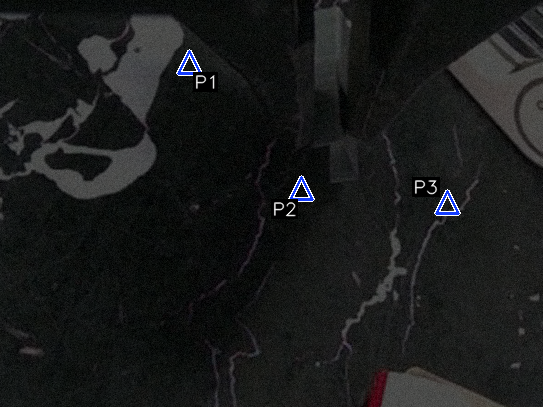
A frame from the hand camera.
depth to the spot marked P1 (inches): 6
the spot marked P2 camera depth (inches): 6
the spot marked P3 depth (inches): 7
